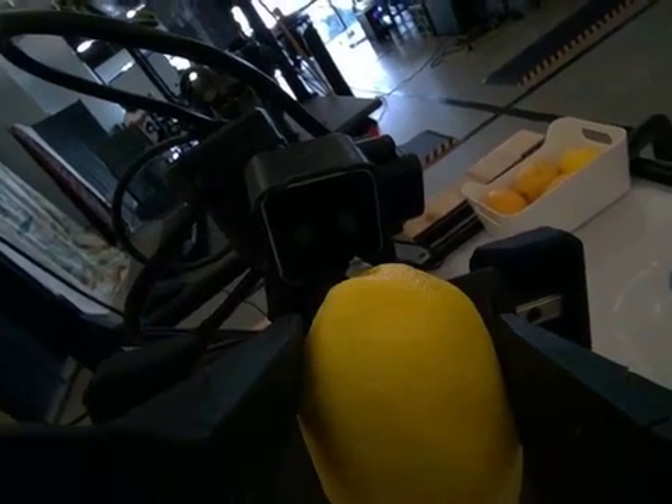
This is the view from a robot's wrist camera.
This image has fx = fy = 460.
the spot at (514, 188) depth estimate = 26.0 in
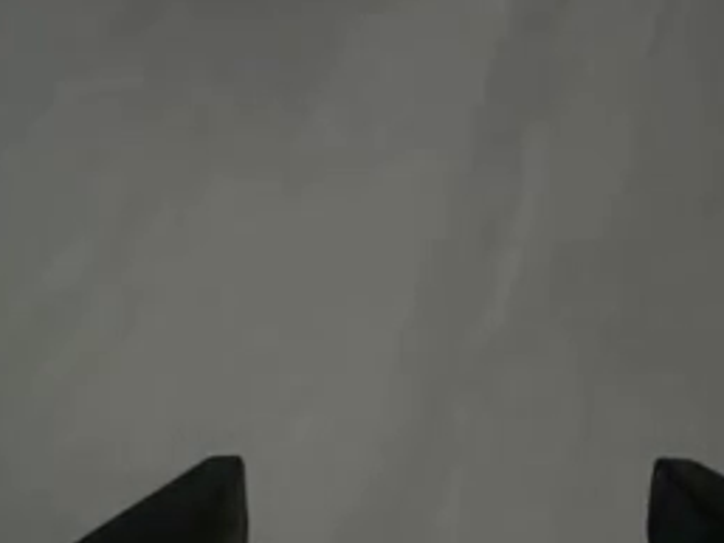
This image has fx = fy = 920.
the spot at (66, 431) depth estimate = 7.9 in
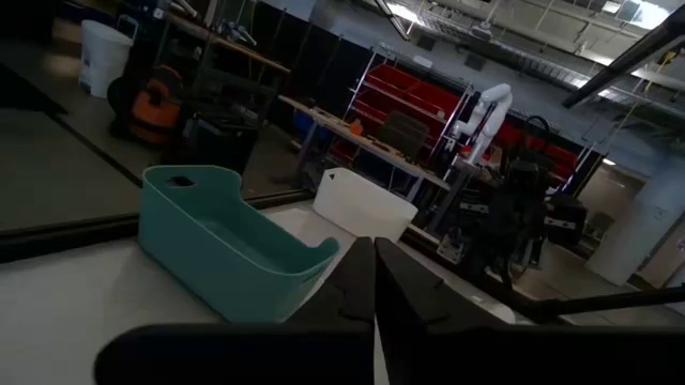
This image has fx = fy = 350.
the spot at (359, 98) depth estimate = 157.3 in
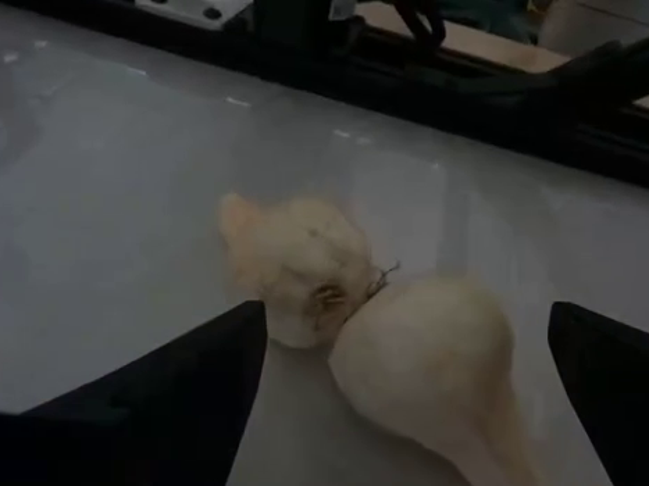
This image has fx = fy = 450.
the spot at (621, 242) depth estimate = 7.4 in
